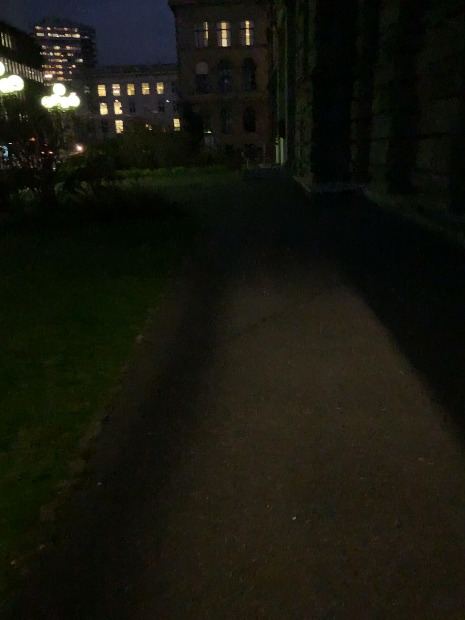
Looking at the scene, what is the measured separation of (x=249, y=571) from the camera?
69.0 inches

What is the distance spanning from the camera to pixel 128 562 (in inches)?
71.7

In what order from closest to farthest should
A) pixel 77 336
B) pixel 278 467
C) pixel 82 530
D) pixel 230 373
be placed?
pixel 82 530 < pixel 278 467 < pixel 230 373 < pixel 77 336

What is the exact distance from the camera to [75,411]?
2848 mm

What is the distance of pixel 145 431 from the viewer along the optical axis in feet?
8.67

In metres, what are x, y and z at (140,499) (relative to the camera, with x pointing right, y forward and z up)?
(-0.38, 2.14, -0.82)

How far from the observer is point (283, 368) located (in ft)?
10.7

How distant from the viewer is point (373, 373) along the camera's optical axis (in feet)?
10.3

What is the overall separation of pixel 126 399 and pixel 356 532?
1.55 metres

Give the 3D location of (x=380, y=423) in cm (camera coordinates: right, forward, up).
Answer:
(75, 259, -61)

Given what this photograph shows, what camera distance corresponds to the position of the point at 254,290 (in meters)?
4.92

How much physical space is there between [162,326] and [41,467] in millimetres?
1849

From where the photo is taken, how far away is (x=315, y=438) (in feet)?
8.18

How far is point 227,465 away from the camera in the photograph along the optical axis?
233 cm

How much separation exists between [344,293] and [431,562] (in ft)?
10.3

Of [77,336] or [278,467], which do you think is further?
[77,336]

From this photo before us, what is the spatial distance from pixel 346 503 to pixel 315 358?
140cm

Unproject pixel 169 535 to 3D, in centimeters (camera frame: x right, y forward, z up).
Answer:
(-23, 193, -87)

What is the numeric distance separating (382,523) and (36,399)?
6.60 ft

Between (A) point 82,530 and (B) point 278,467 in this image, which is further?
(B) point 278,467

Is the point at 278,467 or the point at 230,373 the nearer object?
the point at 278,467

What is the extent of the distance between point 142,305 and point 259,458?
2.54 m

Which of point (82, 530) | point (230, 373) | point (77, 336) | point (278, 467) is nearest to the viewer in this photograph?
point (82, 530)
